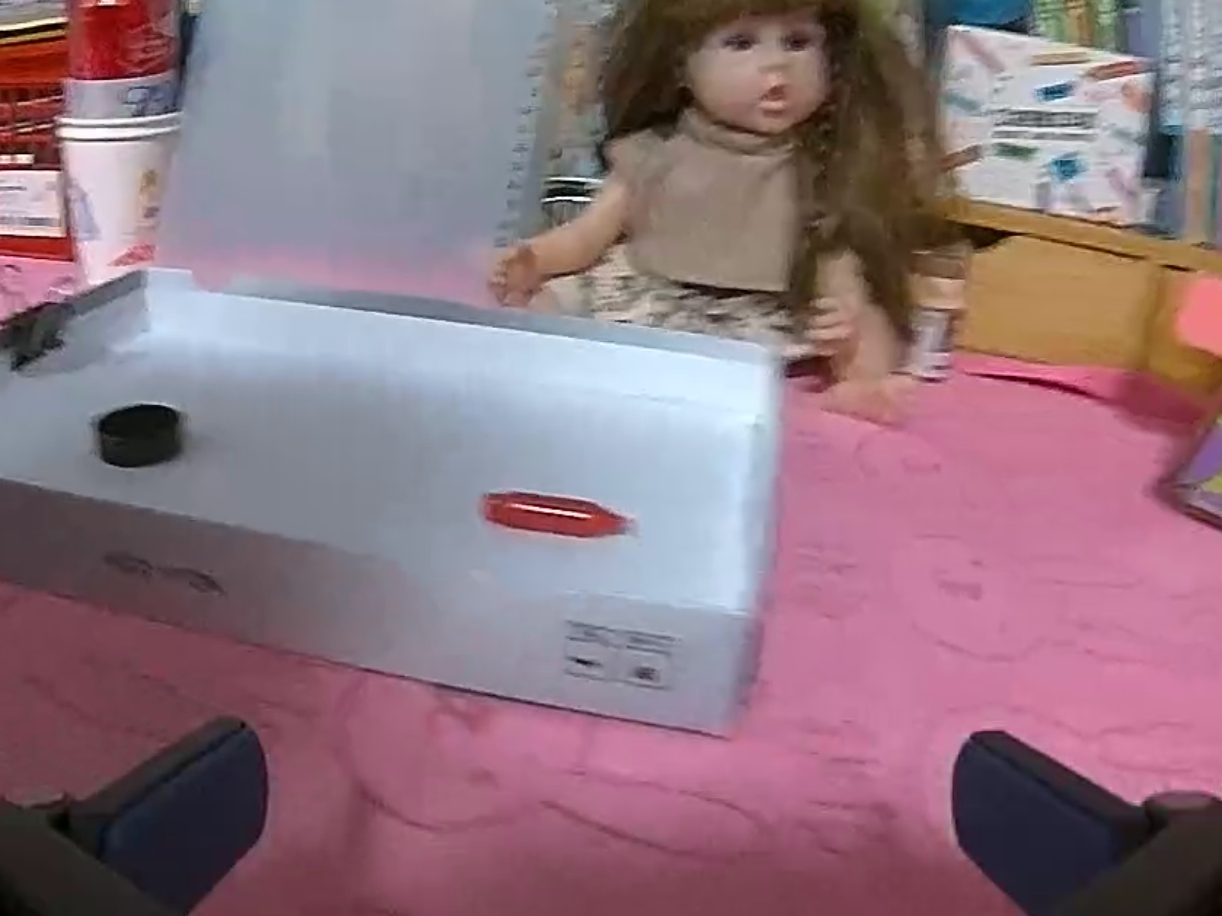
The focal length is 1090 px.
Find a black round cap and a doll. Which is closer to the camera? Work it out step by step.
Black round cap: at (142, 433), depth ~ 35.6 cm
Doll: at (765, 203), depth ~ 50.8 cm
Depths: 35.6 < 50.8
Answer: black round cap
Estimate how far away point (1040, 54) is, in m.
0.534
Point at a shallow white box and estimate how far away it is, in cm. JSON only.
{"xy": [353, 427], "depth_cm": 40.4}
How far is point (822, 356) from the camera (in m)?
0.519
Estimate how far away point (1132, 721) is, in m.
0.281
